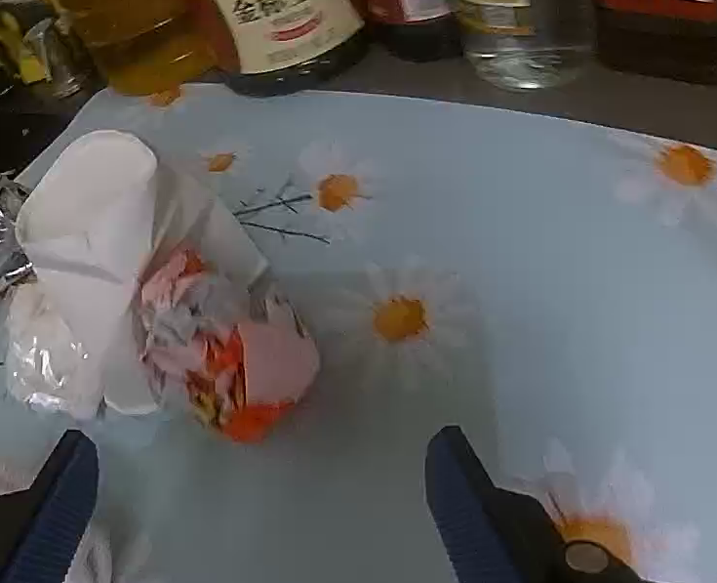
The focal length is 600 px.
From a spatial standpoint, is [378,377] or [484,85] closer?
[378,377]

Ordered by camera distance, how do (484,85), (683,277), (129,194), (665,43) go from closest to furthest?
(129,194), (683,277), (665,43), (484,85)

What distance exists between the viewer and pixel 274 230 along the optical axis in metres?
0.255

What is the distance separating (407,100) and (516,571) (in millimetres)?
247

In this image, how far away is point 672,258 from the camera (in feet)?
0.633

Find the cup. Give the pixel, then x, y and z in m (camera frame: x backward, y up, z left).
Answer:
(99, 249), at (-0.161, 0.012, 0.074)

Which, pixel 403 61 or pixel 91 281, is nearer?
pixel 91 281

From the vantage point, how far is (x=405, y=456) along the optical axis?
0.179 metres

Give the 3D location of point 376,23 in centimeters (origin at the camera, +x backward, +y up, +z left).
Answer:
(-29.8, 14.1, -1.3)

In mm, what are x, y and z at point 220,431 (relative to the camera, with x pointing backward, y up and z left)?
(-187, -45, 44)

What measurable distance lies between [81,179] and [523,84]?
0.198m

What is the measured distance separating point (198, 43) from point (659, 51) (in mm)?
272

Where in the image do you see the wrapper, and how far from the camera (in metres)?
(232,356), 0.163 metres

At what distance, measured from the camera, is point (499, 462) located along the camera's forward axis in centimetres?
17.0

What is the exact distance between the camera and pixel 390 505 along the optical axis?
17.1cm

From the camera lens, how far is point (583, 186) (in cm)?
22.2

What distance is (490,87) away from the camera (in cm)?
27.5

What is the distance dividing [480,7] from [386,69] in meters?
0.081

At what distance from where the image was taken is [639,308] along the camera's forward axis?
18.6 centimetres
